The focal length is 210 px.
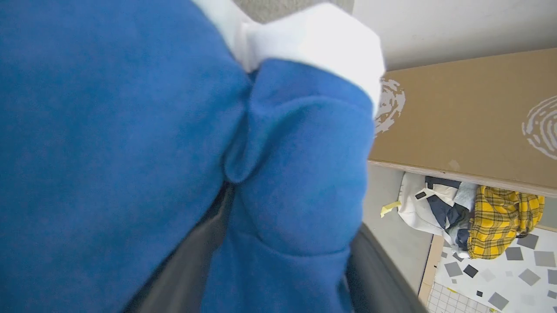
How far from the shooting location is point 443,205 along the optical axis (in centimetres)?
91.6

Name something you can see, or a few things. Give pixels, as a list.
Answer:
- brown cardboard box [457,117]
- garment [131,130]

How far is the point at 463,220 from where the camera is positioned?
873 mm

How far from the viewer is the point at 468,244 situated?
2.829 ft

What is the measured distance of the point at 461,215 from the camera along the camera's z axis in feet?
2.868
